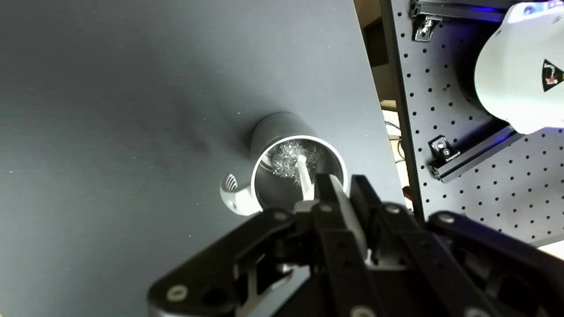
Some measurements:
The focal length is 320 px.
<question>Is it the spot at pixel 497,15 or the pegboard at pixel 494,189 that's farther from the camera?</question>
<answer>The pegboard at pixel 494,189</answer>
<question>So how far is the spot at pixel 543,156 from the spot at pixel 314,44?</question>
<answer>~42.8 cm</answer>
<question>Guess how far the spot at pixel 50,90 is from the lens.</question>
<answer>~46.4 cm</answer>
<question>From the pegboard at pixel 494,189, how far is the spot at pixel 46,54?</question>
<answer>~72.3 cm</answer>
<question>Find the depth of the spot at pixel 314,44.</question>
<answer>~47.9 cm</answer>
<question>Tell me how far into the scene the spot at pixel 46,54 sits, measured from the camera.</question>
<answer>~45.5 cm</answer>
